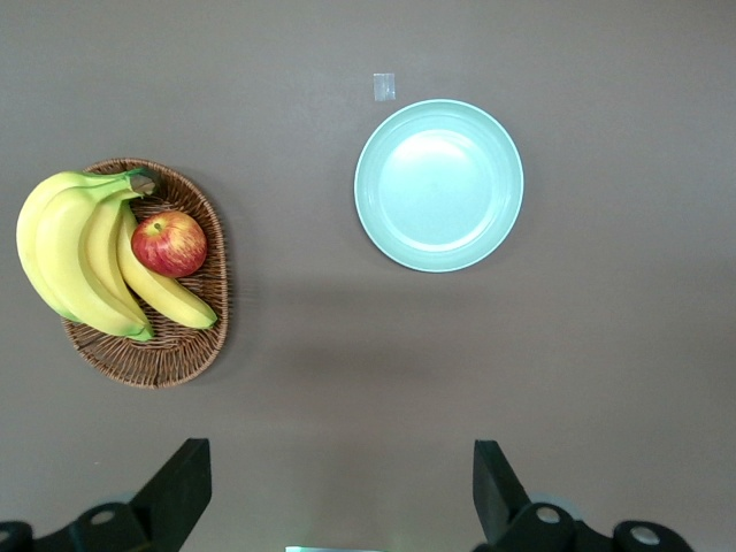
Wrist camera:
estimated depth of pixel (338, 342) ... 58.0 cm
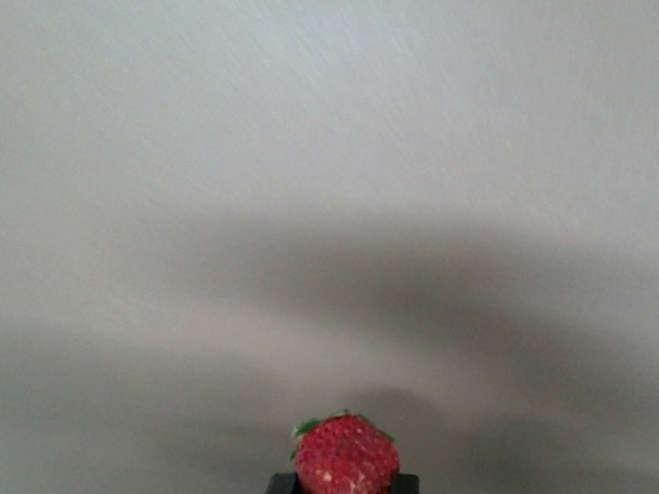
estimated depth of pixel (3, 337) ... 21.9 cm
